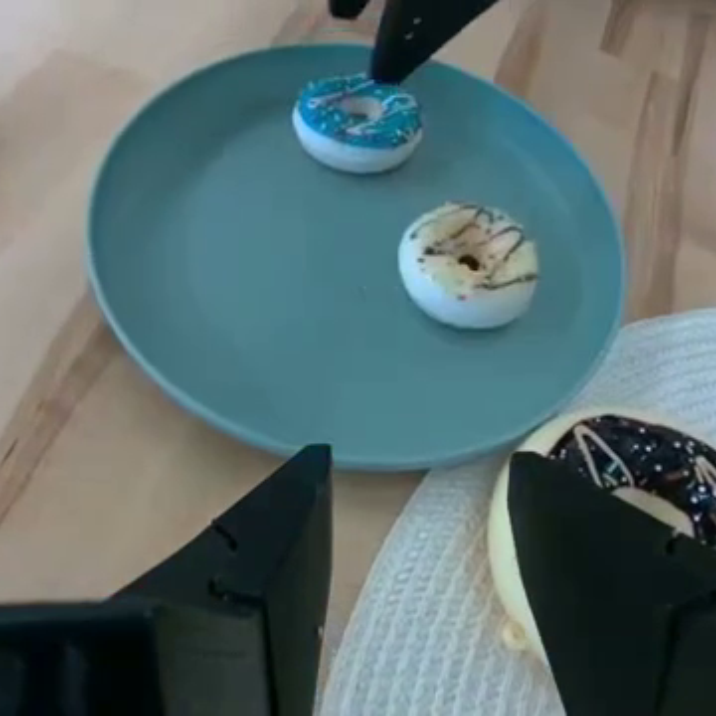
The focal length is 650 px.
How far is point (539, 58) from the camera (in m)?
0.330
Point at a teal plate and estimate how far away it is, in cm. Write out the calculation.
Pixel: (261, 315)
Opposite edges: (93, 205), (619, 310)
Apparent span = sqrt((619 - 93)^2 + (310 - 205)^2) = 536 px
Real span ≈ 19.1 cm
Depth = focal length * real span / apparent span = 650 * 19.1 / 536 = 23.2 cm
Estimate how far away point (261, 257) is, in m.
0.242
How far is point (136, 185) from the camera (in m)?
0.239
